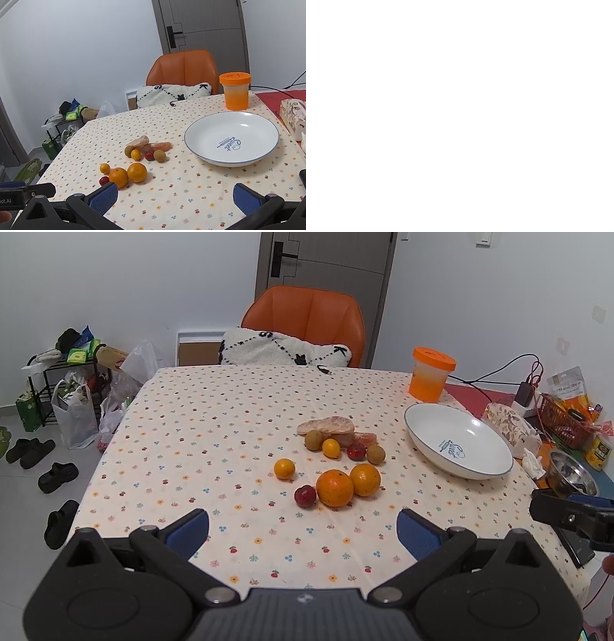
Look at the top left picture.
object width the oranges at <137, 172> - 0.039 m
